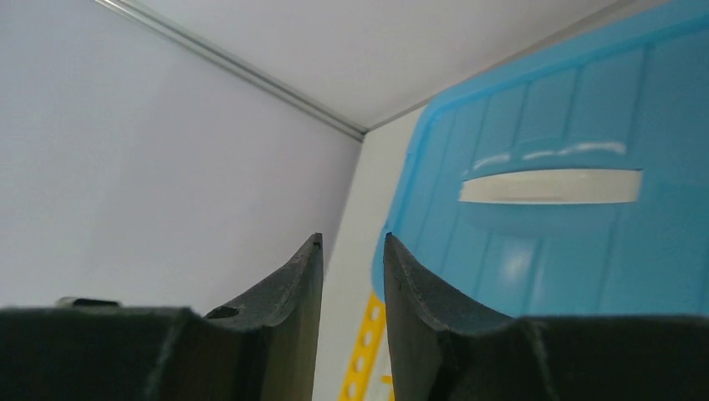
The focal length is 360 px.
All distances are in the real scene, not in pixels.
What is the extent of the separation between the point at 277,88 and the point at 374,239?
0.425 metres

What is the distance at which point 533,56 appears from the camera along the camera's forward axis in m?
0.290

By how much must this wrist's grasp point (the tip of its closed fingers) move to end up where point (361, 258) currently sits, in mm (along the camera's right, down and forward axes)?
(9, 94, 546)

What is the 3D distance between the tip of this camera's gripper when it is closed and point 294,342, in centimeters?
8.1

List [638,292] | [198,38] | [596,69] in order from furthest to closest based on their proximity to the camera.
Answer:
[198,38], [596,69], [638,292]

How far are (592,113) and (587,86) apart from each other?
2.2 cm

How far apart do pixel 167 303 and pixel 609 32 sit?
2.511ft

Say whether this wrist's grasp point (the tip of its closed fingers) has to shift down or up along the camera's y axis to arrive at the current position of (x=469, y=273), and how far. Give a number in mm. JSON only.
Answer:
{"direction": "down", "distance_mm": 38}

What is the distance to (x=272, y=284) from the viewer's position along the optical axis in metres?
0.092

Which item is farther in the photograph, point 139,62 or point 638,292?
point 139,62

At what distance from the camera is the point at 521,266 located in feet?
0.779

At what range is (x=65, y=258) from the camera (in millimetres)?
614

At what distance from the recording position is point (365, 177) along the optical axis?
0.809 m

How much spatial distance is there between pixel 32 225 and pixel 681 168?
82.4 centimetres

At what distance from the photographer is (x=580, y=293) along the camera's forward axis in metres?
0.200

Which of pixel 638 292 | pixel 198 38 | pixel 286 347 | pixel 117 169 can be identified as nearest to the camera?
pixel 286 347

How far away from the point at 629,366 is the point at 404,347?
0.180 ft

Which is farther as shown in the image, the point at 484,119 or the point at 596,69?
the point at 484,119

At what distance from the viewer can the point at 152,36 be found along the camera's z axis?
2.363ft

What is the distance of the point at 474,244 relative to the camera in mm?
278

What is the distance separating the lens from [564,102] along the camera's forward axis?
0.254m

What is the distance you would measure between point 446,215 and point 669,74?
0.174 meters

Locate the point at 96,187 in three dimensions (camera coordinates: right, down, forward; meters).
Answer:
(-0.474, -0.024, 0.647)

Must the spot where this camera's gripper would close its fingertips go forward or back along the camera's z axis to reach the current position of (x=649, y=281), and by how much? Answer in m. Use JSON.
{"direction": "forward", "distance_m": 0.027}

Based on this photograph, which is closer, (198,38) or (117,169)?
(117,169)

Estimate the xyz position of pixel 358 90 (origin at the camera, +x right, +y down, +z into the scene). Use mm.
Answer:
(1, -238, 778)

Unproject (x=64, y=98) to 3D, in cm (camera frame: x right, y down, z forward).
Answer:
(-52.1, -18.1, 63.5)
